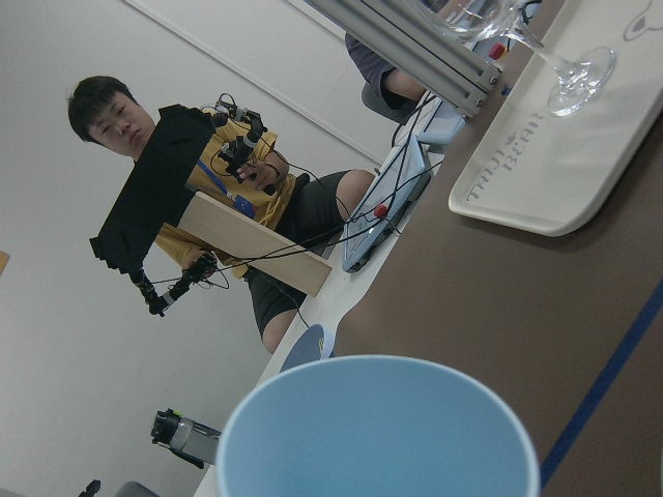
Input: distance from camera to the surface at x=286, y=319, in feet?
Output: The z-distance from the camera to the surface at x=286, y=319 is 4.6 feet.
Input: What's the range from the camera to the surface at x=183, y=50, in feet?
Output: The camera's distance to the surface at x=183, y=50 comes out to 7.5 feet.
Input: What is the distance between the camera and the surface at x=157, y=25, in feet?
Output: The distance from the camera to the surface at x=157, y=25 is 7.4 feet.
Input: In three-dimensional space, how far apart are the surface at x=177, y=430 and the surface at x=194, y=35, in feet?
Output: distance from the surface at x=177, y=430 to the surface at x=194, y=35 is roughly 6.3 feet
Input: i need the depth for the surface at x=194, y=35
[feet]
Output: As far as I can tell, the surface at x=194, y=35 is 7.5 feet from the camera.
Input: How far off is the surface at x=68, y=29 from the surface at x=286, y=319, in feet?
Output: Measured in 3D, the distance from the surface at x=286, y=319 to the surface at x=68, y=29 is 6.0 feet.
Input: In this image, is the surface at x=73, y=372 over 20 feet away from the camera? (yes/no)
Output: No
